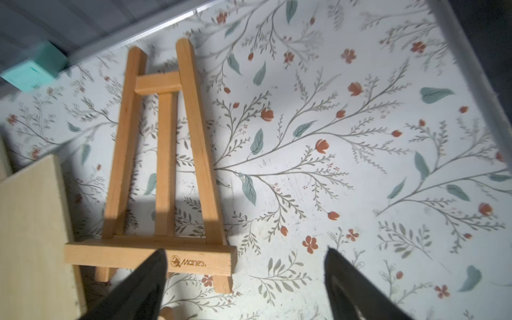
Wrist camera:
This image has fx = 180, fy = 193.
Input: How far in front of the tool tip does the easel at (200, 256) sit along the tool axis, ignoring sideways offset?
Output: About 5.2 centimetres, forward only.
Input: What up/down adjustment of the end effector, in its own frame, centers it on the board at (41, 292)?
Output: Go 13.7 centimetres down.
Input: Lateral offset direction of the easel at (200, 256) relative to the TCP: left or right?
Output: Left.
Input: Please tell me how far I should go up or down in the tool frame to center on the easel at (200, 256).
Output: The gripper should go 6.9 centimetres down.
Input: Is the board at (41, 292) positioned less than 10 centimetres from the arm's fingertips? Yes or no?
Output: No
